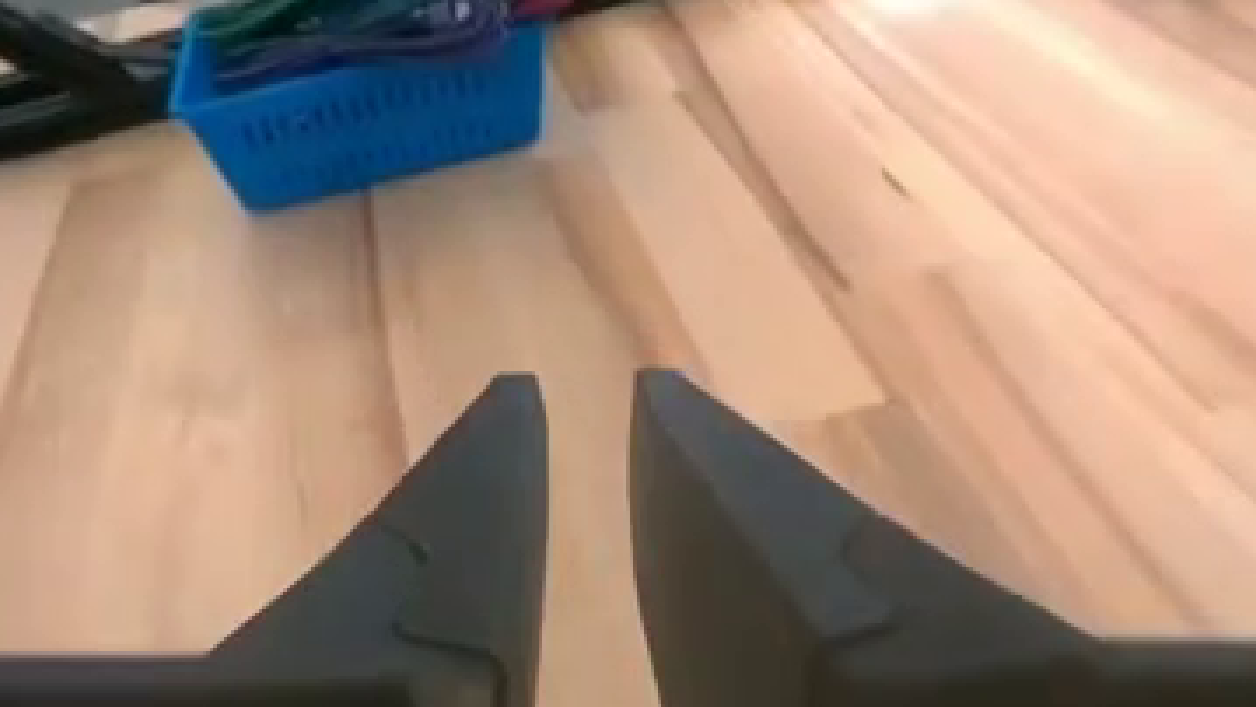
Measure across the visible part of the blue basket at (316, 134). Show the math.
Actual size ≈ 14.4 cm
Edges: (172, 112), (540, 120)
Size in the image = sqrt((540 - 172)^2 + (120 - 112)^2) = 368 px
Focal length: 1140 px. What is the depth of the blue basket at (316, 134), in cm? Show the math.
Depth = focal length * actual size / size in the image = 1140 * 14.4 / 368 = 44.6 cm
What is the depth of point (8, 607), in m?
0.31
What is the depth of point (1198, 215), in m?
0.35
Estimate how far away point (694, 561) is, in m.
0.08
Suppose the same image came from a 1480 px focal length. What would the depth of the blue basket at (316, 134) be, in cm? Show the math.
Depth = focal length * actual size / size in the image = 1480 * 14.4 / 368 = 57.9 cm
